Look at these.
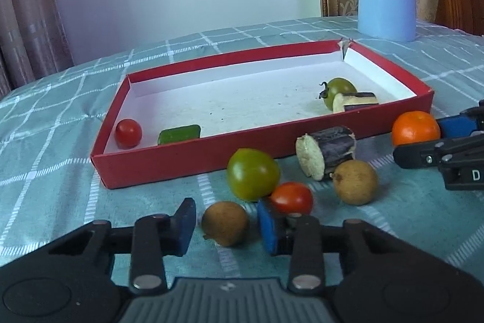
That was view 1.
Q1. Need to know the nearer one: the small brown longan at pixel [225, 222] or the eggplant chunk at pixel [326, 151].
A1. the small brown longan

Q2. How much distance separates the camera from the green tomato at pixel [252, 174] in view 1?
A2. approximately 166 mm

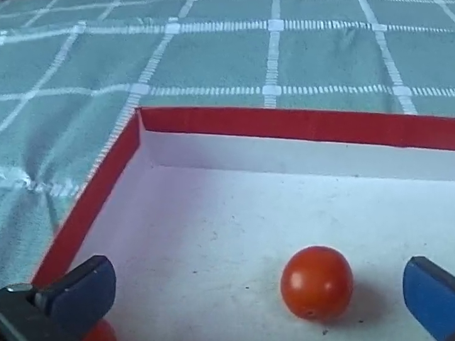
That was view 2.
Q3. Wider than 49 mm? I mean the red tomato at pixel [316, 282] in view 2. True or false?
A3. false

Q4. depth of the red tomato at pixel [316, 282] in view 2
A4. approximately 157 mm

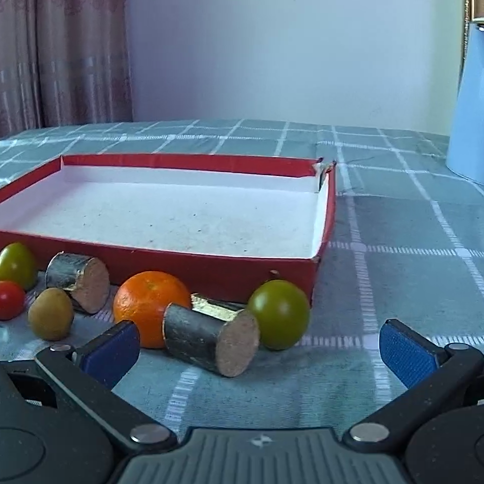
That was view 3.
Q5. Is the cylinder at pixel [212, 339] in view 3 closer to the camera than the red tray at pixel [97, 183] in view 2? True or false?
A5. true

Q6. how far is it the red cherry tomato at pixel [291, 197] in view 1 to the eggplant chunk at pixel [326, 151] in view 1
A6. approximately 42 mm

